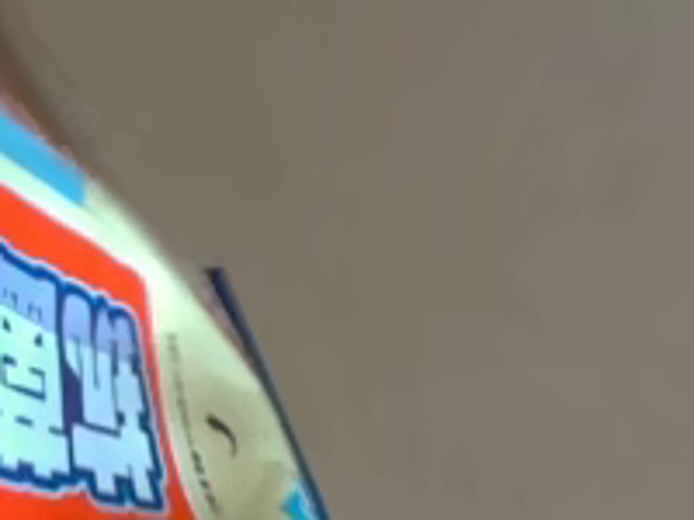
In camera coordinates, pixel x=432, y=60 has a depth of 30.6 cm.
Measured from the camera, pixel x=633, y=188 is 31.9 cm away.
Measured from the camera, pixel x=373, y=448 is 37.9 cm away.
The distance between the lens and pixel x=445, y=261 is 33.6 cm.
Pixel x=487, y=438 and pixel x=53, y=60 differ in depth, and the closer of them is pixel x=53, y=60.
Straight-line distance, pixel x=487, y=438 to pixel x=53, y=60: 17.8 cm.
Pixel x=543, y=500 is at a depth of 37.4 cm.
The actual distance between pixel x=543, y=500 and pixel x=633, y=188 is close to 11.4 cm.
